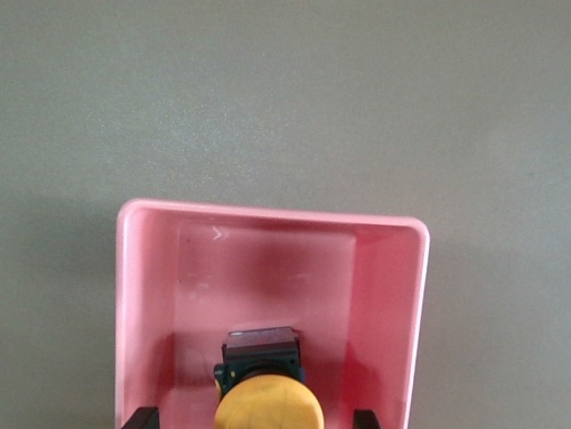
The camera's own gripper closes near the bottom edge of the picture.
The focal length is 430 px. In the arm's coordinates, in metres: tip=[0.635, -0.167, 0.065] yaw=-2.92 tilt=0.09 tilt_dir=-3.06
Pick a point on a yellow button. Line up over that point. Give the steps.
Yellow button: at (269, 428)
Spot straight below the gripper: (259, 428)
Offset right in the image ≈ 0.003 m
Offset up in the image ≈ 0.007 m
Image right, in the arm's axes = (cos(yaw), sin(yaw)) = (cos(-2.92), sin(-2.92)) = (-0.976, -0.220)
Image up, in the arm's axes = (-sin(yaw), cos(yaw)) = (0.220, -0.976)
Move = offset right * image right + offset up * image up = 0.003 * (-0.976, -0.220) + 0.007 * (0.220, -0.976) = (-0.001, -0.007) m
Goal = tip + move = (0.635, -0.167) + (-0.001, -0.007) = (0.634, -0.174) m
Length of the move = sqrt((-0.001)^2 + (-0.007)^2) = 0.007 m
Lined up already (within 0.02 m)? 0.007 < 0.02, so yes
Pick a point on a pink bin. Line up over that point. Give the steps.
Pink bin: at (204, 271)
Spot straight below the gripper: (259, 428)
Offset right in the image ≈ -0.024 m
Offset up in the image ≈ 0.052 m
Image right, in the arm's axes = (cos(yaw), sin(yaw)) = (cos(-2.92), sin(-2.92)) = (-0.976, -0.220)
Image up, in the arm's axes = (-sin(yaw), cos(yaw)) = (0.220, -0.976)
Move = offset right * image right + offset up * image up = -0.024 * (-0.976, -0.220) + 0.052 * (0.220, -0.976) = (0.035, -0.045) m
Goal = tip + move = (0.635, -0.167) + (0.035, -0.045) = (0.670, -0.212) m
Length of the move = sqrt(0.035^2 + (-0.045)^2) = 0.057 m
Lined up already (within 0.02 m)? 0.057 >= 0.02, so no
